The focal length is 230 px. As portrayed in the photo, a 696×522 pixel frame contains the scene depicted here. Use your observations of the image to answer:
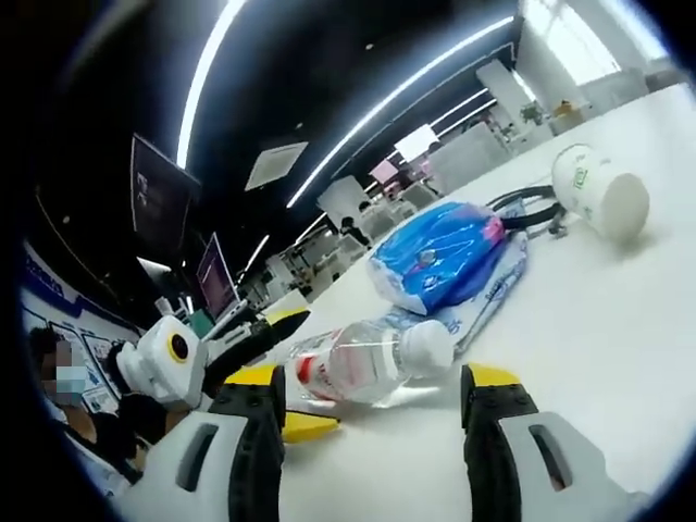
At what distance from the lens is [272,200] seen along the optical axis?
14.392 ft

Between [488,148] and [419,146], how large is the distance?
7.614 feet

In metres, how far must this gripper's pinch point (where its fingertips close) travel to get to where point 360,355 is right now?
0.021

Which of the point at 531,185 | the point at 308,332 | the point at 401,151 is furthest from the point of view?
the point at 401,151

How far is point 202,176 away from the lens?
2278mm

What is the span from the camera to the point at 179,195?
0.524 meters

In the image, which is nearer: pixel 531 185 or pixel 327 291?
pixel 531 185

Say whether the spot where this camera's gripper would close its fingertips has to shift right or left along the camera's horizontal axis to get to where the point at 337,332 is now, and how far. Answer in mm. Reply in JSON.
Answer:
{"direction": "left", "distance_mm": 36}

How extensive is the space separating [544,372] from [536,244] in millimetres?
150

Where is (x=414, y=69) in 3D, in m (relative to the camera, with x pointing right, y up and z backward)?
(0.728, 3.256, -2.748)

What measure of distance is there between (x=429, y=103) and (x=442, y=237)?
5255mm

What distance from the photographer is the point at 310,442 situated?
5.53 inches

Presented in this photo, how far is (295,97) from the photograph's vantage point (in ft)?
7.228

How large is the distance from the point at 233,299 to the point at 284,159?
3.371 meters

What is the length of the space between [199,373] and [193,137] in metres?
2.727

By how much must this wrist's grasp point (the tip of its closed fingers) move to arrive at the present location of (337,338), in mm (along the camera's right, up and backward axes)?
(-35, 3, -25)

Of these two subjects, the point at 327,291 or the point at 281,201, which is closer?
the point at 327,291

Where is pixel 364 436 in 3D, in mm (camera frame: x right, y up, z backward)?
(-4, -116, -123)

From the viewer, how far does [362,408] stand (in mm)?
153

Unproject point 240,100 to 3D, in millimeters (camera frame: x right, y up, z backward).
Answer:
(-1396, 1755, -1694)

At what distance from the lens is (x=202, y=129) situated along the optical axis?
165.3 centimetres

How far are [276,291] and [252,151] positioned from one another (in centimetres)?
198.6

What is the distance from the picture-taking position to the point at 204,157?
6.646 feet

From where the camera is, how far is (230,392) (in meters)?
0.067

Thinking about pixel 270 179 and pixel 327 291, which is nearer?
pixel 327 291

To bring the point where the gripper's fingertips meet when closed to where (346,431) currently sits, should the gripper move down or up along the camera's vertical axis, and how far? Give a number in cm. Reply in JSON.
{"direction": "down", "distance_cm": 6.8}

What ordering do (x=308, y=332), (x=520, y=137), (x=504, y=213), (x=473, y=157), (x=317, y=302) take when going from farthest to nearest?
(x=520, y=137) → (x=473, y=157) → (x=317, y=302) → (x=308, y=332) → (x=504, y=213)
